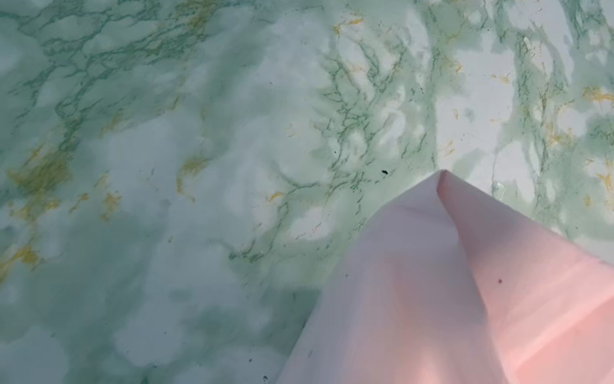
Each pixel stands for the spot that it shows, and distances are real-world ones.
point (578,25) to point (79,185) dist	403 mm
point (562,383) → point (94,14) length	268 mm
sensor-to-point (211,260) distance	230 mm
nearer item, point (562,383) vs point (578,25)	point (562,383)
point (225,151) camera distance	251 mm
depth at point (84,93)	245 mm
